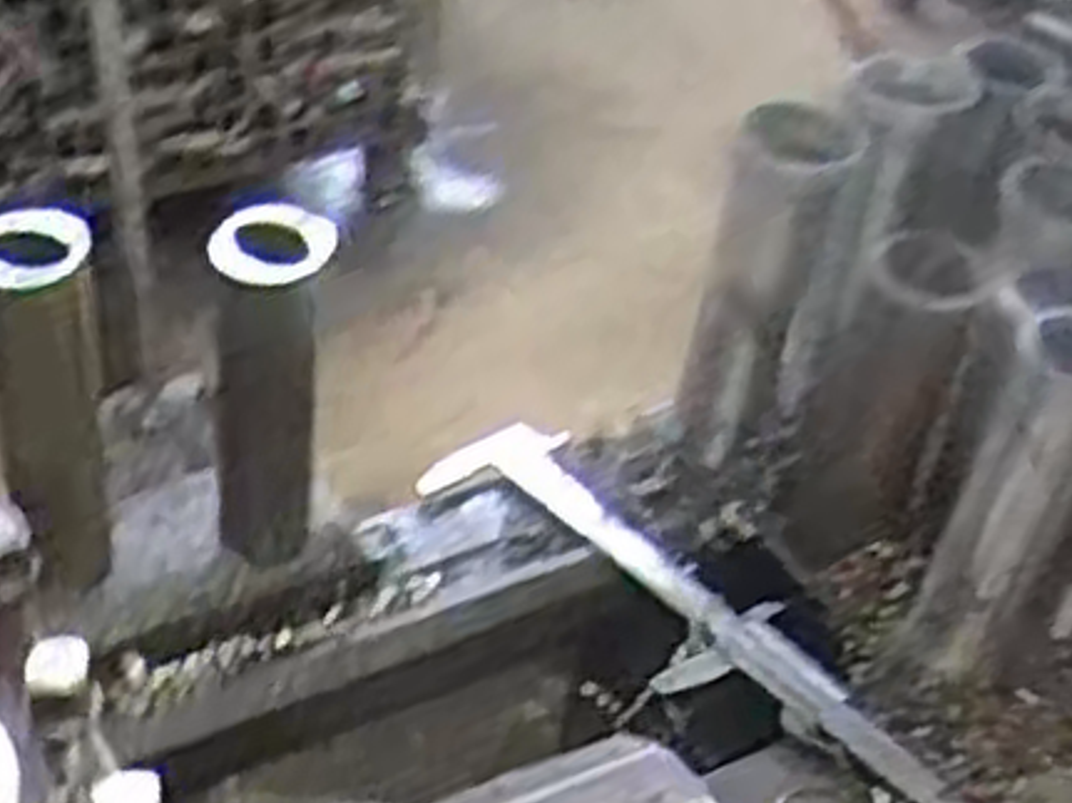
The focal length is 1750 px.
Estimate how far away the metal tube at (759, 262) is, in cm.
86.5
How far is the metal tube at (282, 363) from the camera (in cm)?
76.7
